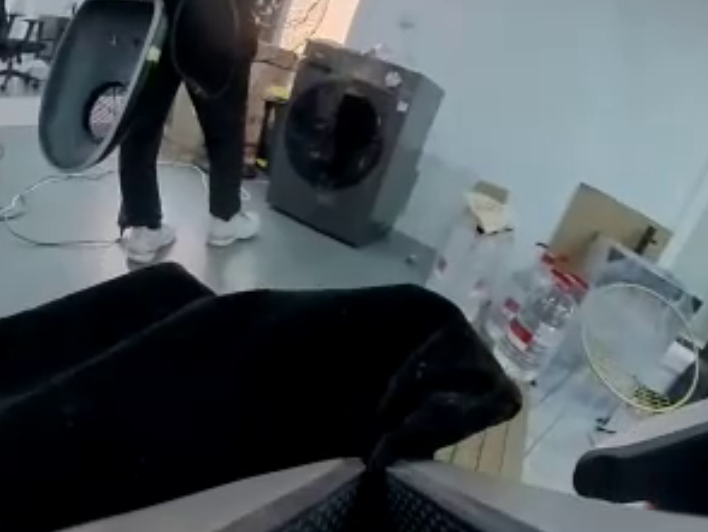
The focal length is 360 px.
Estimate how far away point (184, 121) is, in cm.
221.7
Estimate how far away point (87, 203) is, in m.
1.253
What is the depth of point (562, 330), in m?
1.530
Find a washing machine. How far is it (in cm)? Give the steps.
Position in the image: (355, 123)
Endpoints: (321, 229), (378, 58)
Apparent size = √((378 - 321)² + (229 - 58)²) = 180 px
Actual size ≈ 83.5 cm
Distance = focal length × actual size / apparent size = 360 × 83.5 / 180 = 167.0 cm
